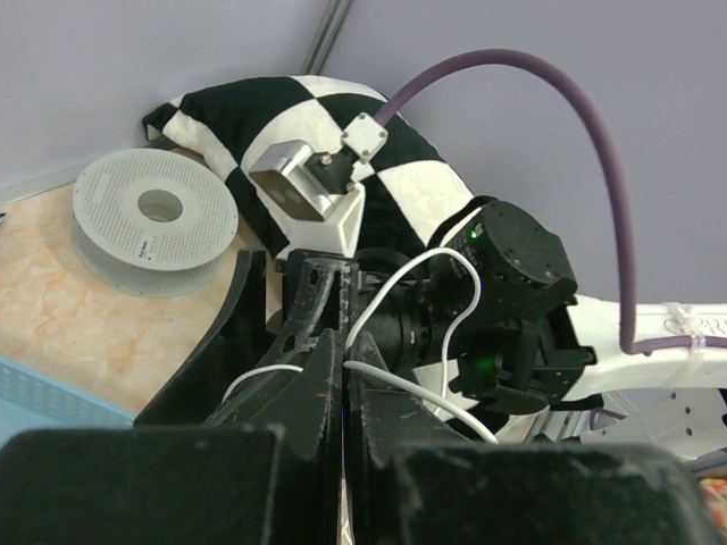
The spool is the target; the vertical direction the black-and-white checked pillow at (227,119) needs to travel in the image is down.
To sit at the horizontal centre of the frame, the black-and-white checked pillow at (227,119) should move right.
